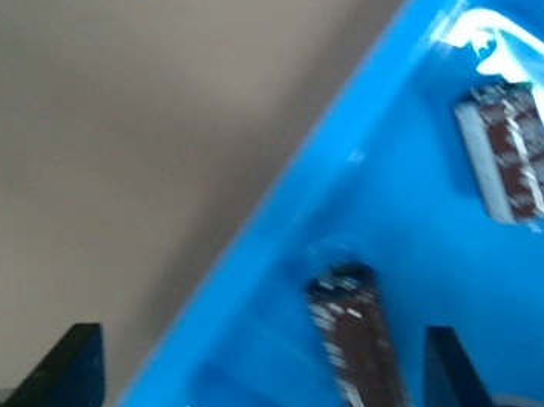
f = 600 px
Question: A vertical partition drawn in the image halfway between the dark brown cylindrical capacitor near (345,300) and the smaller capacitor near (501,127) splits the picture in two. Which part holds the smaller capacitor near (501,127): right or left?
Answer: Right.

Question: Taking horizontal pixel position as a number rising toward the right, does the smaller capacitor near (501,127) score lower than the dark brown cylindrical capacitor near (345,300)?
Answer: No.

